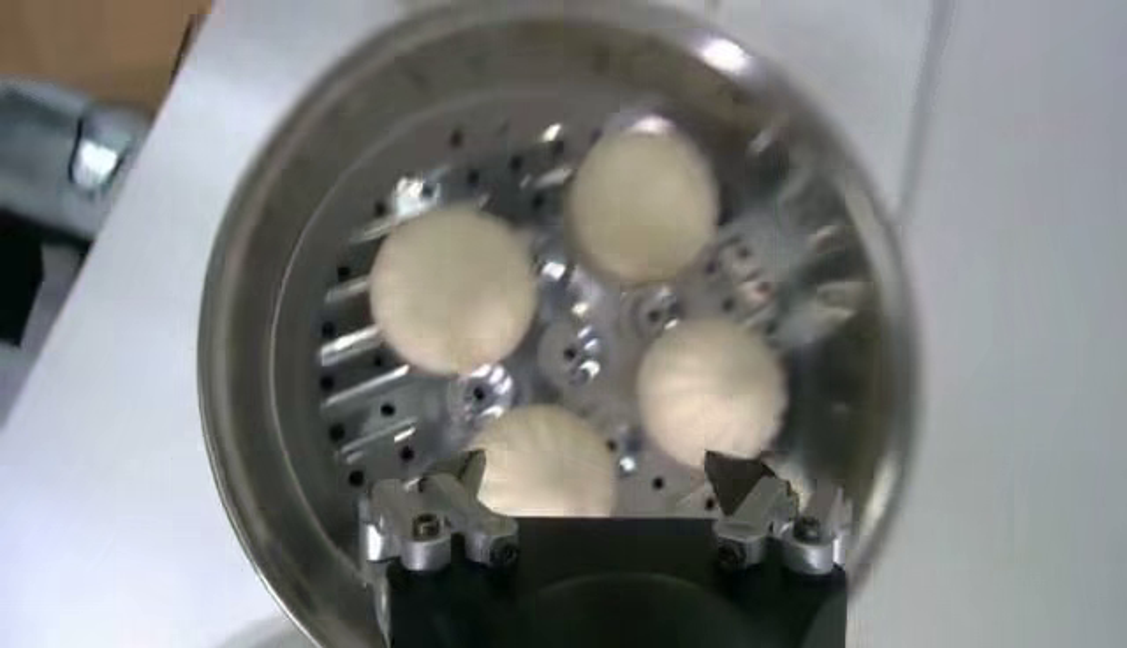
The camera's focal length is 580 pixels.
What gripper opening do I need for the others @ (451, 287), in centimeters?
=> 7.4 cm
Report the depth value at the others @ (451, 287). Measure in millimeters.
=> Maybe 247 mm.
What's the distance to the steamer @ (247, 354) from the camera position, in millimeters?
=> I'd estimate 228 mm.
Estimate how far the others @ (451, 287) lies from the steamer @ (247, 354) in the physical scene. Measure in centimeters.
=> Roughly 8.5 cm.
